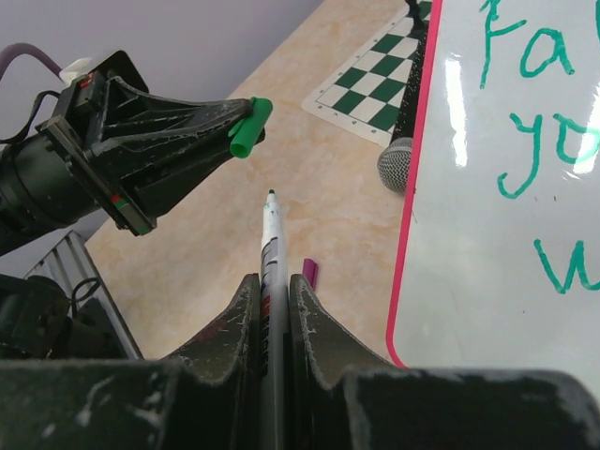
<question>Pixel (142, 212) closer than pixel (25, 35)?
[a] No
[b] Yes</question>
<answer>b</answer>
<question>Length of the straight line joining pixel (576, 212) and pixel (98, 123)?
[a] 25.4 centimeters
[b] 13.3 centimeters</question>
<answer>a</answer>
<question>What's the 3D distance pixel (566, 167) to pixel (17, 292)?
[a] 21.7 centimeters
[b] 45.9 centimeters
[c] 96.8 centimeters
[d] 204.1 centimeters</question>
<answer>b</answer>
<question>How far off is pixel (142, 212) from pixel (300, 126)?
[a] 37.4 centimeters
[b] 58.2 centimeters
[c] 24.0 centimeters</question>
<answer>a</answer>
